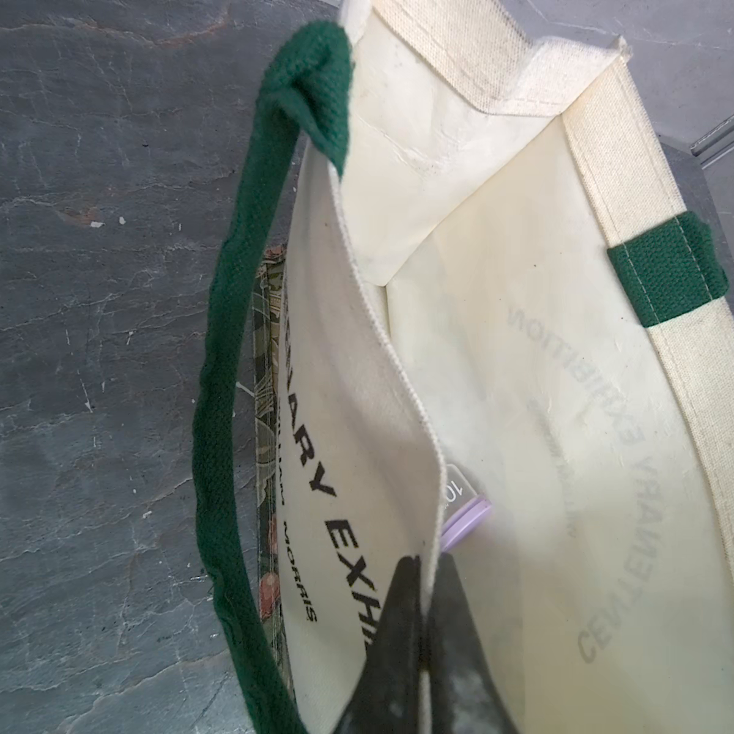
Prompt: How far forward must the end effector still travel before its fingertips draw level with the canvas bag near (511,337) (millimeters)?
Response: 159 mm ahead.

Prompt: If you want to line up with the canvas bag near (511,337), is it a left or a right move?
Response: Right!

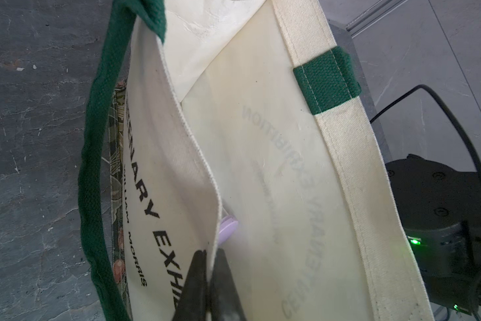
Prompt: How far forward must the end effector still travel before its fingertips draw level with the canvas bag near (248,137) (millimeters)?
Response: 151 mm ahead.

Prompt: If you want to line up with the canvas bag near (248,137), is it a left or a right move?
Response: Right!

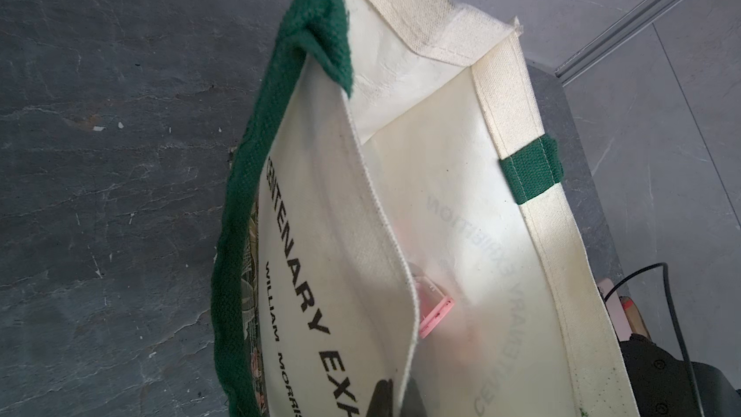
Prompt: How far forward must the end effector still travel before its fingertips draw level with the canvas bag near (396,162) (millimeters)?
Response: 183 mm ahead.

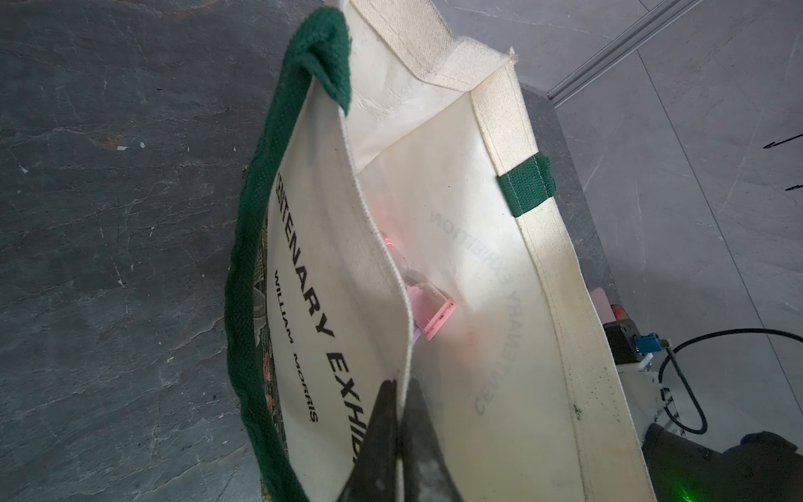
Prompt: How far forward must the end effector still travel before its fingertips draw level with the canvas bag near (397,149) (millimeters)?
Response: 187 mm ahead.

